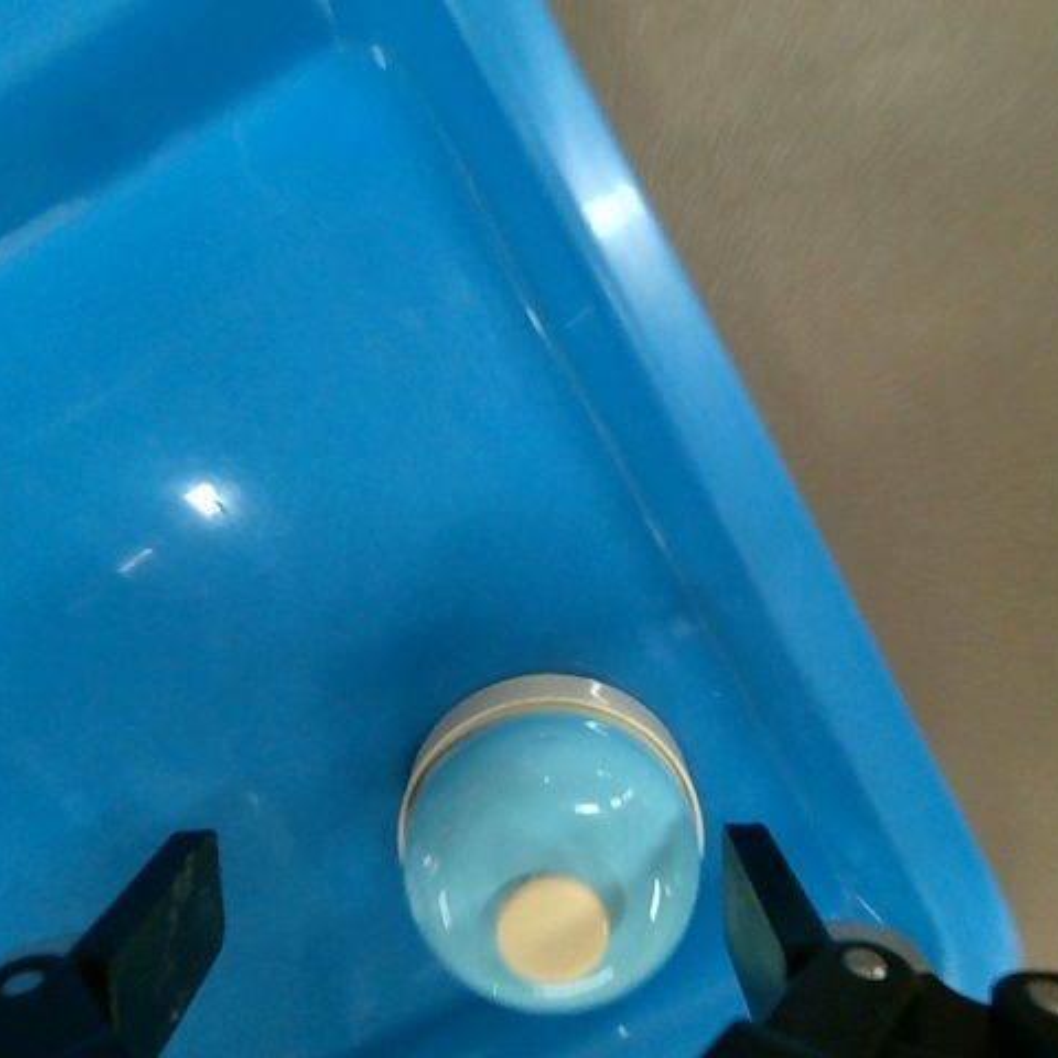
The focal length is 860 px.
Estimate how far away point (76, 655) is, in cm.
18.2
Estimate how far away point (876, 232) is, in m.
0.17
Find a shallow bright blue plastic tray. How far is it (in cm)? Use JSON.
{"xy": [325, 265], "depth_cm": 16.8}
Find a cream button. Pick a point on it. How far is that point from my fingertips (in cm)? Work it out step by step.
Where the fingertips would meet: at (471, 843), depth ≈ 16.4 cm
Cream button: at (554, 924), depth ≈ 14.9 cm
Forward = object depth − fingertip depth = 14.9 − 16.4 = -1.5 cm
Right of the fingertips ≈ 1.5 cm
Down from the fingertips ≈ 0.9 cm
Total distance = √(forward² + right² + down²) = √((-1.5)² + 1.5² + 0.9²) = 2.3 cm
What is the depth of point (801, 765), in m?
0.17
